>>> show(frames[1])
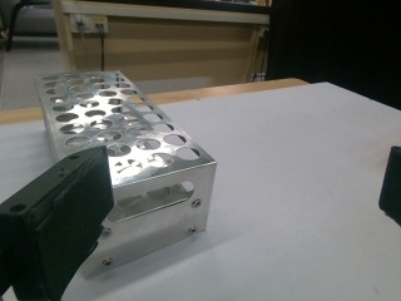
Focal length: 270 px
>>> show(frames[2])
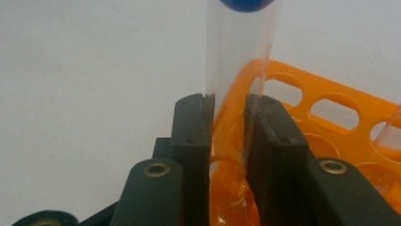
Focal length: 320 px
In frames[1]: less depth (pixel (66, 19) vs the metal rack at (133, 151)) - the metal rack at (133, 151)
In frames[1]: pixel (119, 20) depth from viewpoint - 144.2 cm
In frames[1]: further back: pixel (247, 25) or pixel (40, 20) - pixel (40, 20)
